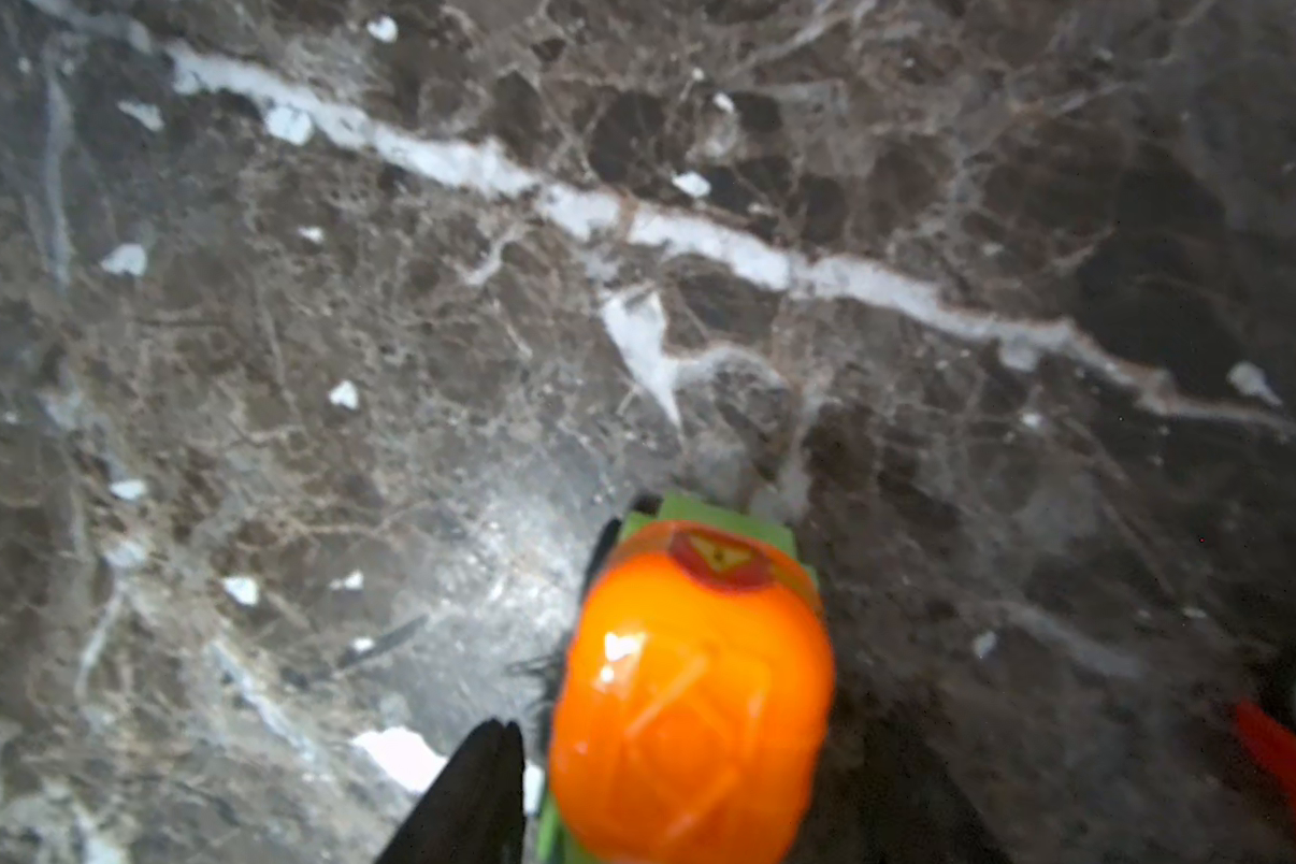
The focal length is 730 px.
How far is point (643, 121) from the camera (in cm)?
10.6
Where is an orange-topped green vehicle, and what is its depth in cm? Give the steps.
Location: (692, 723)
Edges: (555, 700), (817, 762)
Apparent size = √((817 − 555)² + (762 − 700)²) = 269 px
Real size ≈ 2.5 cm
Distance = focal length × real size ÷ apparent size = 730 × 2.5 ÷ 269 = 6.8 cm
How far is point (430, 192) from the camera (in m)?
0.11
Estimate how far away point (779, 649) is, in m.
0.07
